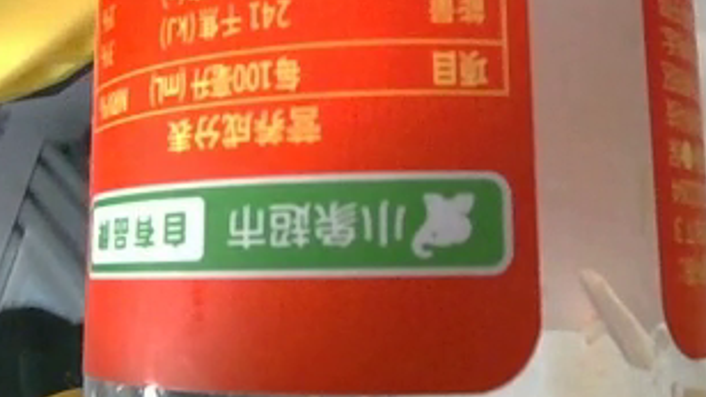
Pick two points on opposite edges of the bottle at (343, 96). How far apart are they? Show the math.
True size ≈ 5.0 cm
Edges: (97, 96), (697, 96)
Size in the image = 697 − 97 = 600 px
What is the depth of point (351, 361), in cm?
6.1
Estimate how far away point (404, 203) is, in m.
0.062
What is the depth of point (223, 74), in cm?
6.5
